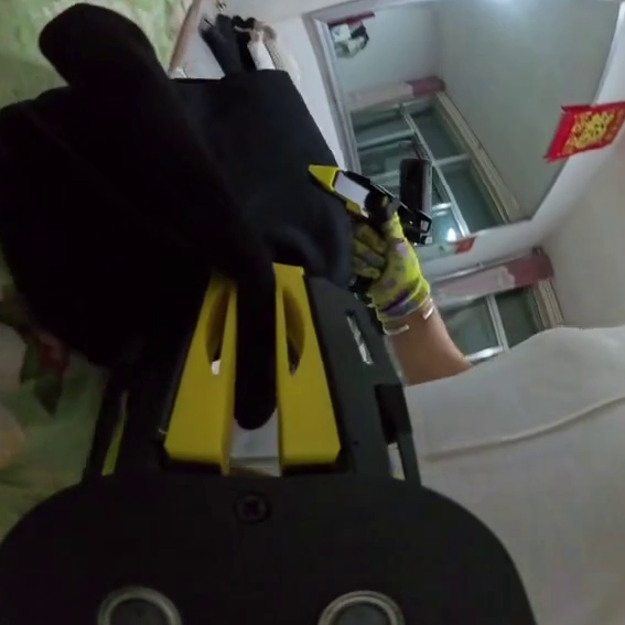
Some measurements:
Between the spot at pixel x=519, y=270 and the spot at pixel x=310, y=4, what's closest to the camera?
the spot at pixel x=310, y=4
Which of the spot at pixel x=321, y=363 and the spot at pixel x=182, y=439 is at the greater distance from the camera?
the spot at pixel x=321, y=363
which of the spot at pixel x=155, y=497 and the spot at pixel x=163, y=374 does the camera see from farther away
the spot at pixel x=163, y=374
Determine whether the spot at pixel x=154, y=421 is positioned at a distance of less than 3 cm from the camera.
no
